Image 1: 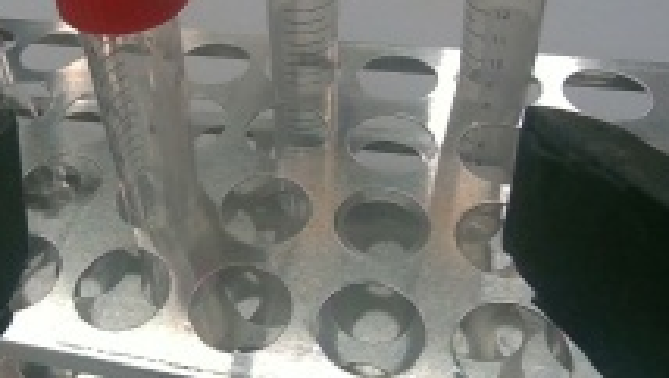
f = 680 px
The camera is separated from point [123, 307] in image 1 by 126 mm.
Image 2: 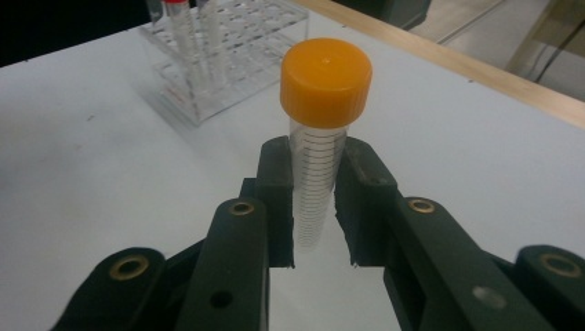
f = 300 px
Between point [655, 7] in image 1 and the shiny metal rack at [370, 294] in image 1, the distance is 250 mm.
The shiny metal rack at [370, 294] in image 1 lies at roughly 130 mm from the camera.
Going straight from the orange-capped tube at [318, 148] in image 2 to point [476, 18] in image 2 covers 2651 mm.
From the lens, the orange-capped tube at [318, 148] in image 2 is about 76 mm away.
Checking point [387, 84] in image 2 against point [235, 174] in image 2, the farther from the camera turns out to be point [387, 84] in image 2.
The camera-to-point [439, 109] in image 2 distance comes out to 338 mm.
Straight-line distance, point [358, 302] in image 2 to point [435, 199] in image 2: 116 mm.
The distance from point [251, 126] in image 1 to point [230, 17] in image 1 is 175 mm.
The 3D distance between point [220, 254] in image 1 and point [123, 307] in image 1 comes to 21 mm.
